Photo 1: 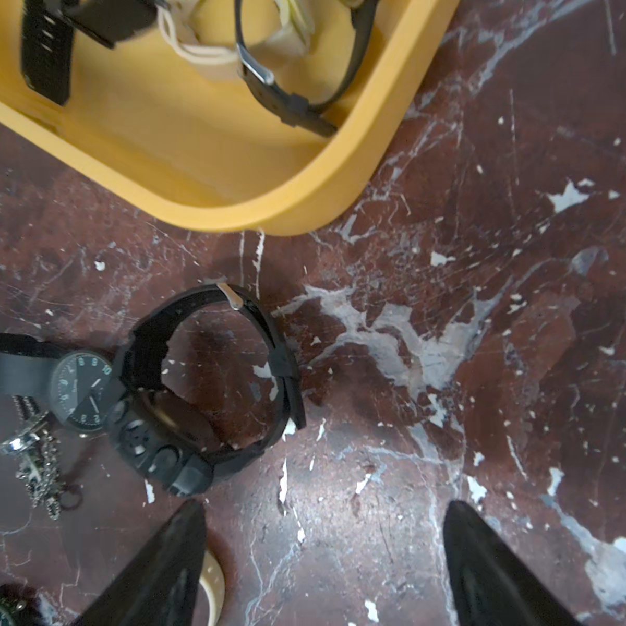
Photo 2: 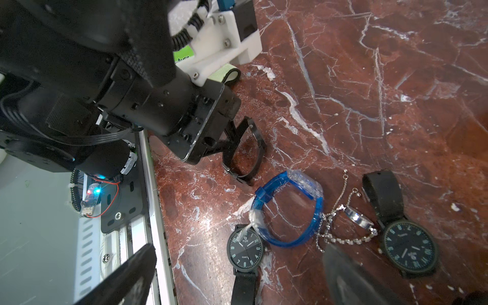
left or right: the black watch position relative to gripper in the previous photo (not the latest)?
left
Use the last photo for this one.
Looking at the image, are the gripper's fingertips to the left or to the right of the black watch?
left
